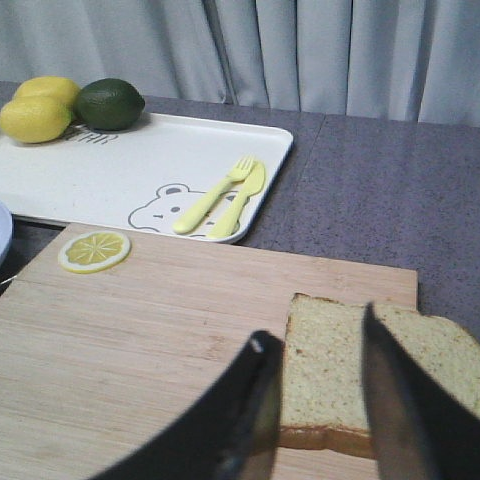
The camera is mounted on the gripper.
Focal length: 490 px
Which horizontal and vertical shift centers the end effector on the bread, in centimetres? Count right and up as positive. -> (0.4, -13.4)
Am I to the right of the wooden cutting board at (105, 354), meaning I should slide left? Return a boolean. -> true
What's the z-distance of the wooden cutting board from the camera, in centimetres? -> 34.9
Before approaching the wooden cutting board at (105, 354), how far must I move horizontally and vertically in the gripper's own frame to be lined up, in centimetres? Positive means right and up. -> (-14.8, -13.5)
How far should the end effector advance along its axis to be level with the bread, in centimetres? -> 14.5
